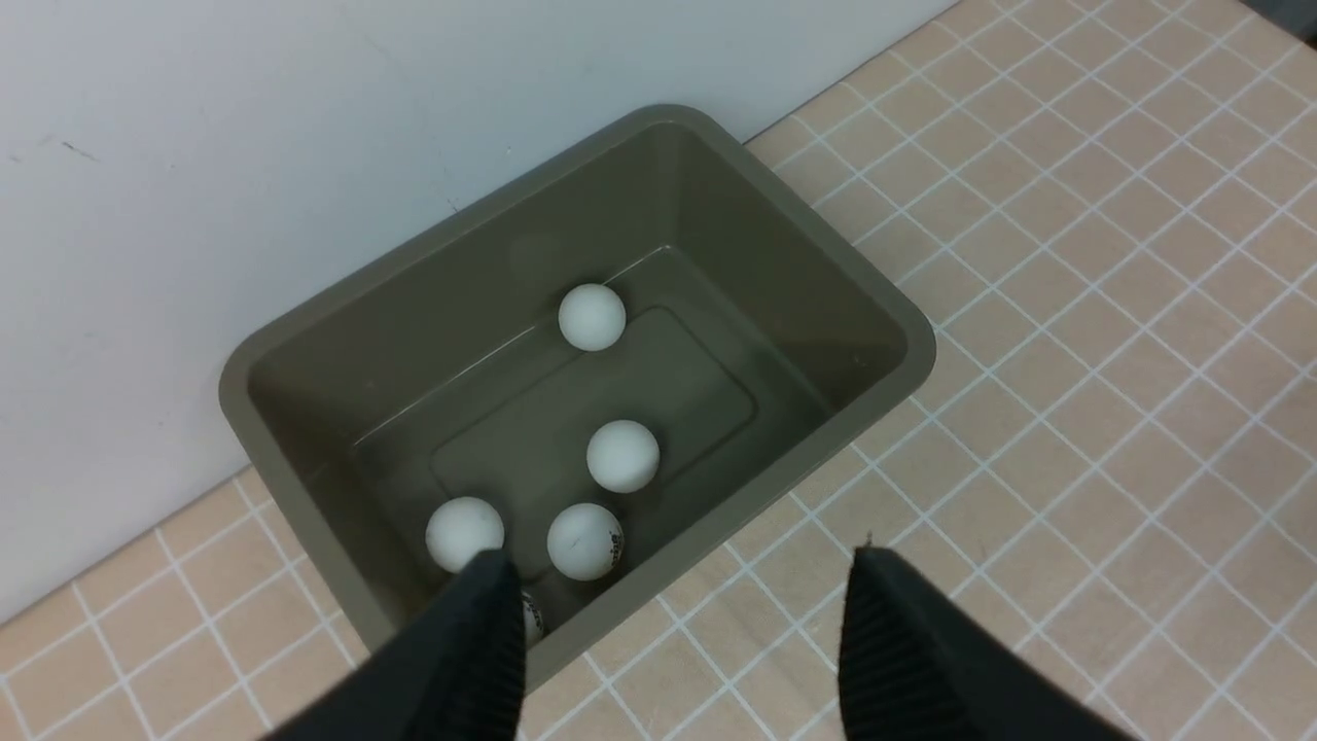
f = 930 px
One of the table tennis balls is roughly 3.9 centimetres across.
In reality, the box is 30.6 centimetres wide.
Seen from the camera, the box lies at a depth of 44.7 centimetres.
